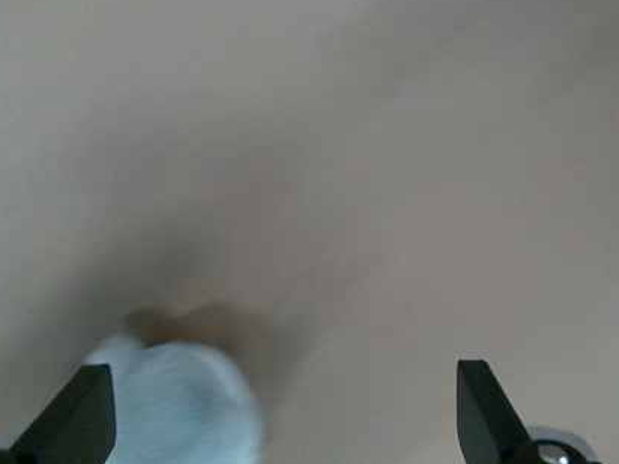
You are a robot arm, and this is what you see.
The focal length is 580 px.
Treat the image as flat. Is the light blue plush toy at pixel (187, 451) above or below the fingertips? below
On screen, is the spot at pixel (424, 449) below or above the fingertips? below
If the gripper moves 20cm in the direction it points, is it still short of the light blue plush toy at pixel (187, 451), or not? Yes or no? no
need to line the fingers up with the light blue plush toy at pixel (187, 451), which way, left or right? left
